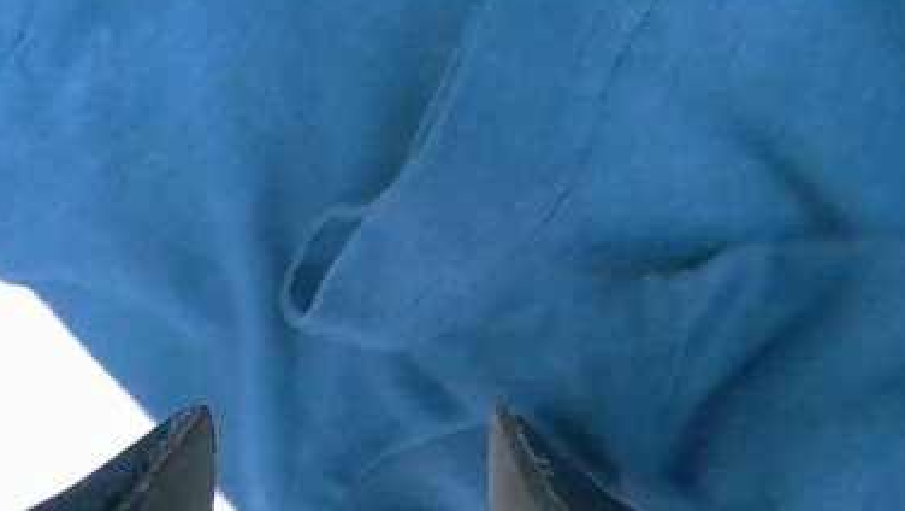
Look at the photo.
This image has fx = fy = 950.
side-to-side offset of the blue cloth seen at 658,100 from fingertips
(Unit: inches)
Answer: 2 in right, roughly.
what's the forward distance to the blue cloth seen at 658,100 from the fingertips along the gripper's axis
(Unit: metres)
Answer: About 0.04 m.
